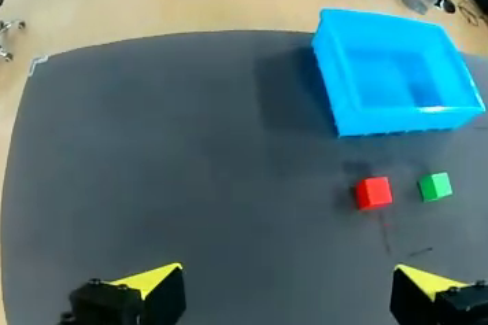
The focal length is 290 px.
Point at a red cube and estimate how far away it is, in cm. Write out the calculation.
Pixel: (372, 192)
Opposite edges: (352, 194), (391, 194)
Span in the image = 391 - 352 = 39 px
Physical span ≈ 4.5 cm
Depth = focal length × physical span / span in the image = 290 × 4.5 / 39 = 33.5 cm
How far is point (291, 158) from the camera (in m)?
0.33
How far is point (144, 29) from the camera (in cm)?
124.8
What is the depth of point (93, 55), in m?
0.33
